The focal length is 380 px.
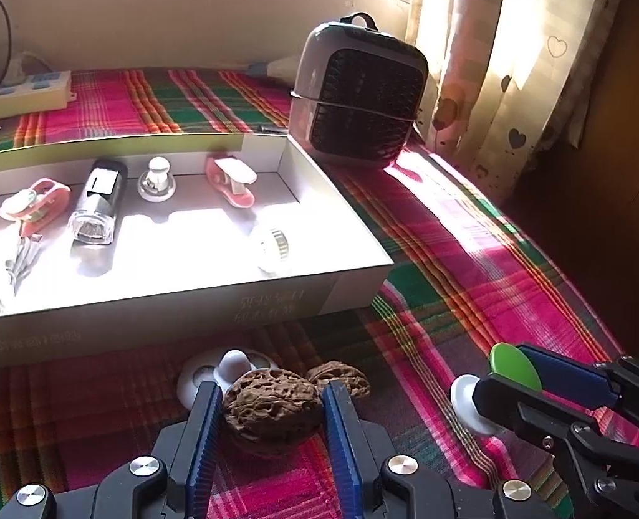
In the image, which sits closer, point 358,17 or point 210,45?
point 210,45

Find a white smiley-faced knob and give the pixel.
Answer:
(204, 376)

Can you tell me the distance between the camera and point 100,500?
56 millimetres

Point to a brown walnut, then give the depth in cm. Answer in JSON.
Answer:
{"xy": [272, 422], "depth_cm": 10.0}

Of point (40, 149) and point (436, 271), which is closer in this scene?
point (40, 149)

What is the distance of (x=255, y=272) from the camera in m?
0.219

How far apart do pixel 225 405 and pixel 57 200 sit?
0.179 m

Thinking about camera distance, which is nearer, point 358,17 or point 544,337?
point 544,337

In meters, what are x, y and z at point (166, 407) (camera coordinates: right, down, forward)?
(-0.063, 0.062, 0.143)

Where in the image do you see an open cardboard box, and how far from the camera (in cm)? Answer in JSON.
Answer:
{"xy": [146, 320], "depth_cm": 14.8}

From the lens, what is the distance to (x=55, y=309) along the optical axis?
11.9 cm

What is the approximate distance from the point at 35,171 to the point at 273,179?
180 mm

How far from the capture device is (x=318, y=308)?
0.202m

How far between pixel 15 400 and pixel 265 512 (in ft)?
0.380

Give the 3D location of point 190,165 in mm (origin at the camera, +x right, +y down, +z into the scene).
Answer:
(-93, -70, 265)

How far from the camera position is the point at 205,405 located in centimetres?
9.7

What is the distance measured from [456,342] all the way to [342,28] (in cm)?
25.5

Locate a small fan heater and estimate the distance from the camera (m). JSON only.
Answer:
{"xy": [356, 111], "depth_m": 0.316}

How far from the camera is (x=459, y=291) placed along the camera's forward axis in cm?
27.3

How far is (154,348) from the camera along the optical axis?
0.161m

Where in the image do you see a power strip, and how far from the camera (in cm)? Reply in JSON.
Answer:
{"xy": [19, 101], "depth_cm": 28.2}

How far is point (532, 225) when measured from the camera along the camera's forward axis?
951 millimetres
